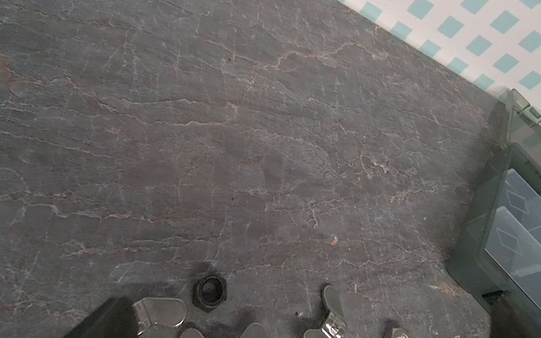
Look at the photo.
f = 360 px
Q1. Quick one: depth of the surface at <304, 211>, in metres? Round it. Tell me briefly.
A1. The camera sees the surface at <304, 211> at a depth of 0.33 m.

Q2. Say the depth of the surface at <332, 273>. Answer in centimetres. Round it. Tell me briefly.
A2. From the viewpoint of this photo, the surface at <332, 273> is 31 cm away.

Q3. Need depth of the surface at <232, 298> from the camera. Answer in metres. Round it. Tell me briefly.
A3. Along the camera's viewing axis, the surface at <232, 298> is 0.28 m out.

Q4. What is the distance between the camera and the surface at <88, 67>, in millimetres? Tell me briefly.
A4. From the lens, the surface at <88, 67> is about 305 mm away.

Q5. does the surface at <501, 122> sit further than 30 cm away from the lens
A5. Yes.

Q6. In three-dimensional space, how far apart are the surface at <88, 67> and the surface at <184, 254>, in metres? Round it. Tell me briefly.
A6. The distance of the surface at <88, 67> from the surface at <184, 254> is about 0.16 m.

